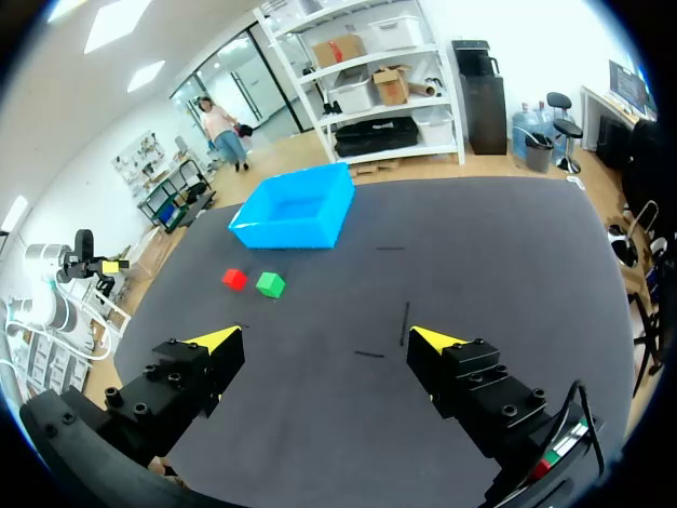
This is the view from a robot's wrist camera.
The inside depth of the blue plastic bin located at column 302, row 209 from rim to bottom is 7.2 cm.
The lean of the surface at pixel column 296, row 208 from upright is 85°.
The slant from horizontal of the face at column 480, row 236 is 0°.
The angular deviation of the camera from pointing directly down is 46°.
